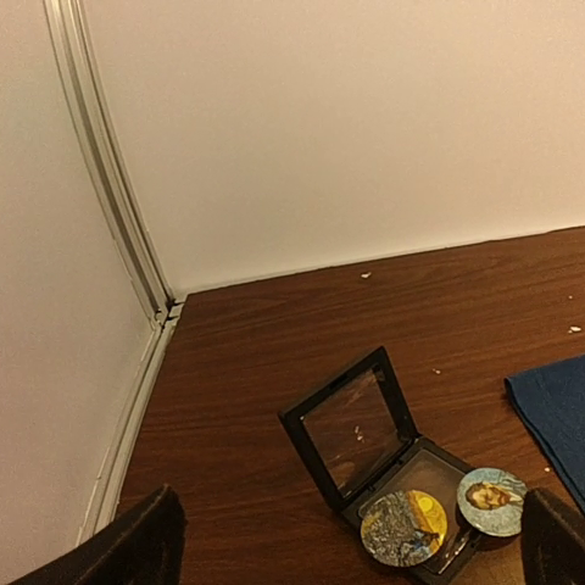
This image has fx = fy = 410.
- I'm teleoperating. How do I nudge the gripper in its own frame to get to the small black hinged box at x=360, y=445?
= Right by 0.5 centimeters, down by 7.3 centimeters, forward by 10.2 centimeters
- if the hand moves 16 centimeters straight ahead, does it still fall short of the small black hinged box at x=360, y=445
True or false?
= False
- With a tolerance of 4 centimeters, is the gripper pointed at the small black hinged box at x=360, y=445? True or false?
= False
